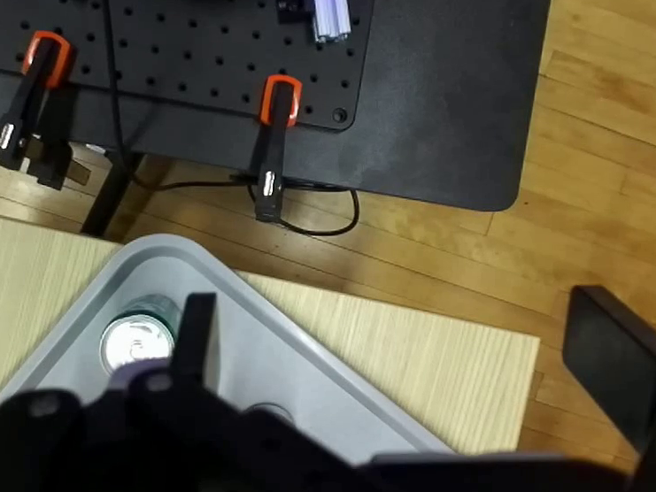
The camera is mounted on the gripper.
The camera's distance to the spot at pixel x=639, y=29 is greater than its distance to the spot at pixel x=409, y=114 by 841 millimeters.
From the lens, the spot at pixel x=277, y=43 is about 518 millimeters away.
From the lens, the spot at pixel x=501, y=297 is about 1363 millimeters away.
